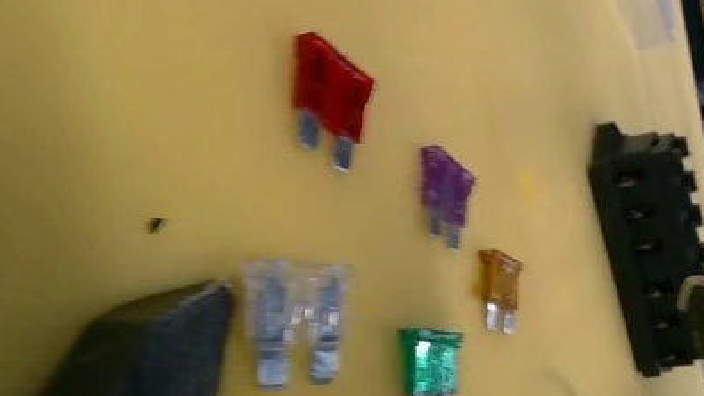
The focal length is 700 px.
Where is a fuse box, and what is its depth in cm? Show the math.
Position in the image: (646, 248)
Endpoints: (609, 254), (697, 234)
Apparent span = √((697 - 609)² + (254 - 234)²) = 90 px
Actual span ≈ 3.6 cm
Depth = focal length × actual span / apparent span = 700 × 3.6 / 90 = 28.0 cm
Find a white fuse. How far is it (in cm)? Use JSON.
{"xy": [293, 323], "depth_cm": 11.0}
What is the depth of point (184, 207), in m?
0.10
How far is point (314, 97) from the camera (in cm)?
12.2
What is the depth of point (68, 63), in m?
0.08
